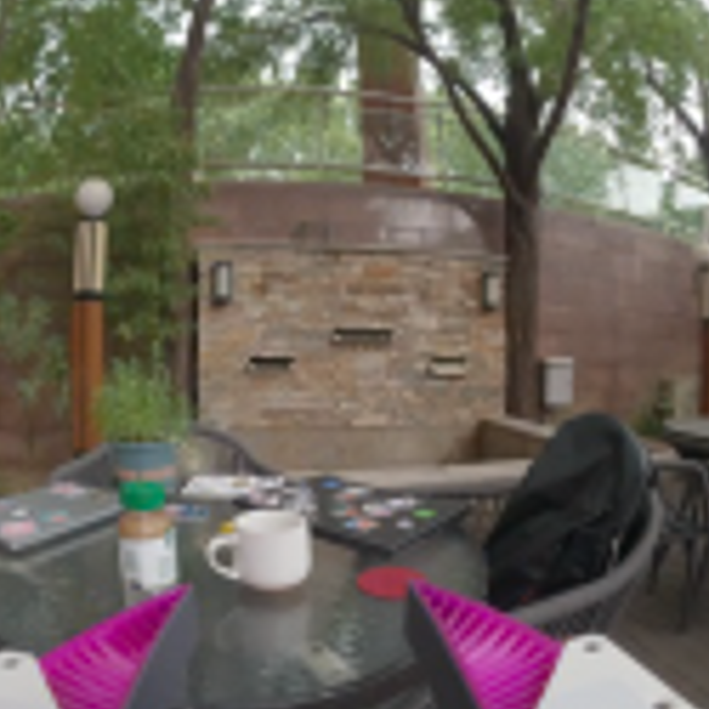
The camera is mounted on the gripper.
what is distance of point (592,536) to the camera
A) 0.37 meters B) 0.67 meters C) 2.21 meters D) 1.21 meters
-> B) 0.67 meters
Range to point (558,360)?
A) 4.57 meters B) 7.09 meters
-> A) 4.57 meters
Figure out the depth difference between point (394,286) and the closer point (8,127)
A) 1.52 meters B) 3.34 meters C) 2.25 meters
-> A) 1.52 meters
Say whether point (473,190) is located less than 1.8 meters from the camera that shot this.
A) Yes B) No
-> B) No
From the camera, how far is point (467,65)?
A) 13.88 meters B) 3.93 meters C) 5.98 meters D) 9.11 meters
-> B) 3.93 meters
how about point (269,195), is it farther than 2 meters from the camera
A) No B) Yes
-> B) Yes
